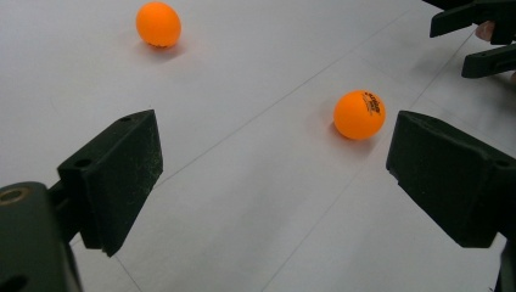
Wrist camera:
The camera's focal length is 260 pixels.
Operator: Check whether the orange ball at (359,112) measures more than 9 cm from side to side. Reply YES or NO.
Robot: NO
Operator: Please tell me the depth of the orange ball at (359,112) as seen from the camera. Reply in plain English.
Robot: Estimated at 19.9 cm.
